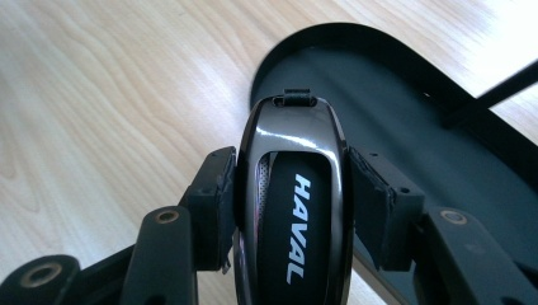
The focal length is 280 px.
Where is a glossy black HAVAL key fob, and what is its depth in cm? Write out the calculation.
Location: (293, 206)
Edge pixels: (236, 196), (349, 196)
Size in pixels = 349 - 236 = 113 px
True size: about 3.6 cm
Distance from the camera = focal length * true size / size in pixels = 280 * 3.6 / 113 = 8.9 cm
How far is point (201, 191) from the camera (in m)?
0.071
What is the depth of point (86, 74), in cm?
26.1
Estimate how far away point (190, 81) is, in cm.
25.8
